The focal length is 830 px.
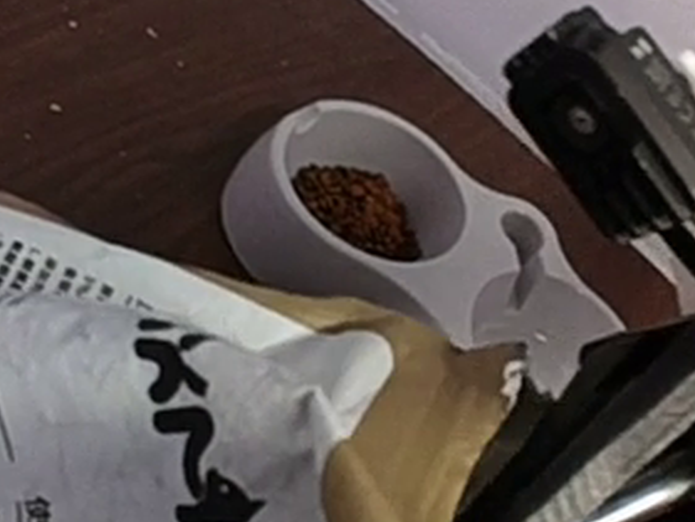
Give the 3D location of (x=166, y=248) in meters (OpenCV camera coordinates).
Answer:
(-0.104, -0.007, 0.472)

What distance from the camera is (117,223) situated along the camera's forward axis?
46.8 cm

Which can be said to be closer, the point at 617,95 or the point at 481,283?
the point at 617,95

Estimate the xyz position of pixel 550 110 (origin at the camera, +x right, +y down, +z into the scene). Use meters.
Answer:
(0.048, -0.036, 0.191)

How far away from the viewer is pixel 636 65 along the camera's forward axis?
173mm

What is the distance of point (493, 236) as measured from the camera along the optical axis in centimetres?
51.8

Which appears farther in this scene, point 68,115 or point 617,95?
point 68,115

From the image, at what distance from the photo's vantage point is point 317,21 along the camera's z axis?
0.68 metres

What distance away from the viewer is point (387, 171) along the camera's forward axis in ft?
1.84

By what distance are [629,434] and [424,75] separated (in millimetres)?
571

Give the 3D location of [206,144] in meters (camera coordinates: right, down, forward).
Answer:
(-0.092, -0.076, 0.536)

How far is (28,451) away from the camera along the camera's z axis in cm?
13.2

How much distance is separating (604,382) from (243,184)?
34.7 centimetres

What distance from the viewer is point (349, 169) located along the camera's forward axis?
0.56 meters

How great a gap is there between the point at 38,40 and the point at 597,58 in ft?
1.50

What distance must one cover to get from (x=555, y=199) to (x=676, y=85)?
0.49 meters

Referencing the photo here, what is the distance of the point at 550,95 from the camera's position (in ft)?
0.62

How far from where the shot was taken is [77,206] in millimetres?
463

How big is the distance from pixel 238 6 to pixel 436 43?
209mm

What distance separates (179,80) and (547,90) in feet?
1.37
